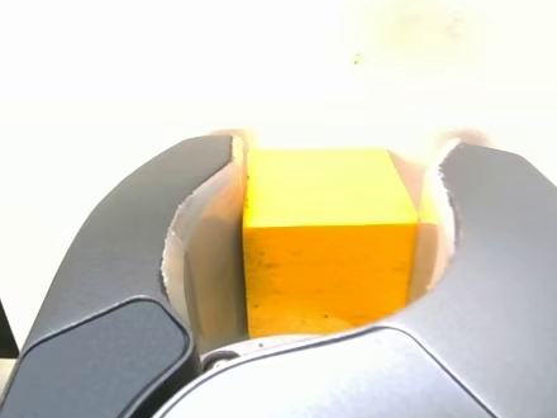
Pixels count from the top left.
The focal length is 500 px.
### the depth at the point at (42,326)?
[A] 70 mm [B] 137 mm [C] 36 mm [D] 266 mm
A

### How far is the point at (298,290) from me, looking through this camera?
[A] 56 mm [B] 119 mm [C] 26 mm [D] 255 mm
B

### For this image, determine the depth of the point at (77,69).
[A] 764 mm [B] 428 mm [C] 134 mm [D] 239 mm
C

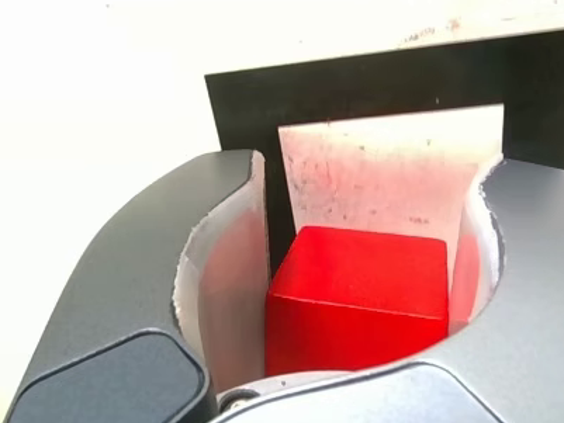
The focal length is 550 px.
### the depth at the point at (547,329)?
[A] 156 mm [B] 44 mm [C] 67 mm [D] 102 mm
C

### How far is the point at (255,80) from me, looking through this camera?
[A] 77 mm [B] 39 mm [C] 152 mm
C

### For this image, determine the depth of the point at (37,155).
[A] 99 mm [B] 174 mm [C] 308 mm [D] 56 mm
B

